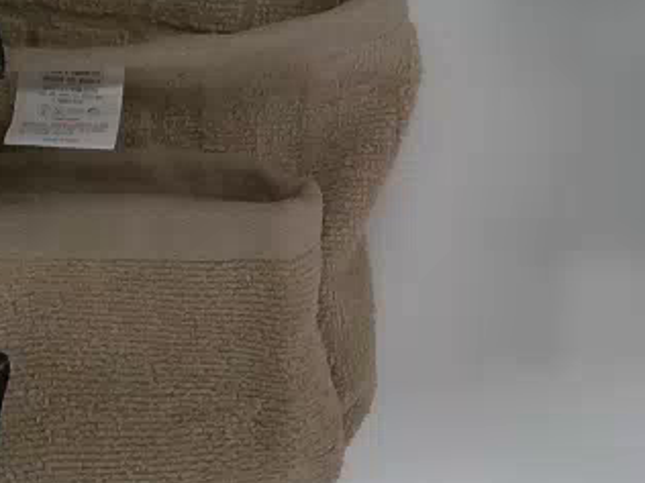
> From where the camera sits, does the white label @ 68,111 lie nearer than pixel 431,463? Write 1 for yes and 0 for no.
1
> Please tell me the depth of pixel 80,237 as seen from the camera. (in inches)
approximately 8.5 inches
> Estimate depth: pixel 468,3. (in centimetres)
approximately 30.2 centimetres
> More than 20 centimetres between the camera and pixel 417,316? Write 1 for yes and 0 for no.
1
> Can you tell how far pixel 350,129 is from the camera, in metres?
approximately 0.252 metres
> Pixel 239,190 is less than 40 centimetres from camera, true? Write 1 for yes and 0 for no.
1
